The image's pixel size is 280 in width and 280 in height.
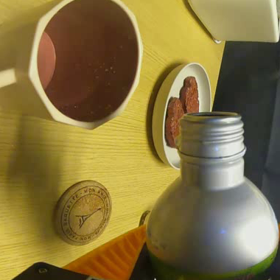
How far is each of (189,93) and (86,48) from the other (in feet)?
0.97

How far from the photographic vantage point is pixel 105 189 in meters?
0.30

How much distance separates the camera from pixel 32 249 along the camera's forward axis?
0.21 m

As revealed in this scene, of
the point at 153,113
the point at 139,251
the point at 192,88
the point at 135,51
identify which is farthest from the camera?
the point at 192,88

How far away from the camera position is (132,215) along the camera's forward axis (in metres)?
0.35

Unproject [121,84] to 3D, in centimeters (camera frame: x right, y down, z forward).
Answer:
(-1.3, -3.9, 14.7)

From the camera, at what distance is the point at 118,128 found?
31.1cm

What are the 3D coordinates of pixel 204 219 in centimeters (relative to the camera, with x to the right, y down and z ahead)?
(2.4, 3.6, 8.9)

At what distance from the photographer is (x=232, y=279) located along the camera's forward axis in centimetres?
8.3

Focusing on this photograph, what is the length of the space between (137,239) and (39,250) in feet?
0.52

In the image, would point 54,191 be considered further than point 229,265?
Yes

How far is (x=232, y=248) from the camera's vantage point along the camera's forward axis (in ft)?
0.27

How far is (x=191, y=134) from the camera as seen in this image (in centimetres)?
9.2

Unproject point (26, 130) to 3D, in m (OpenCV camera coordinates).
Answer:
(-0.106, -0.008, 0.204)

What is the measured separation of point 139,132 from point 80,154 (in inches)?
4.30

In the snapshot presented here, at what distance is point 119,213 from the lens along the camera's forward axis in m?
0.33

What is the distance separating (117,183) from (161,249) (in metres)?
0.23

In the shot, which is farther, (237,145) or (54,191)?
(54,191)

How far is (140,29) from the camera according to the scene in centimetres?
30.6

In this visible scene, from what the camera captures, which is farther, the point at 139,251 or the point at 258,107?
the point at 258,107

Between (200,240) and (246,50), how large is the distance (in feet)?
2.38

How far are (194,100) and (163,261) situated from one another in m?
0.39

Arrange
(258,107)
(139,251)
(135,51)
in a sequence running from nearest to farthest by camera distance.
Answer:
(139,251) < (135,51) < (258,107)
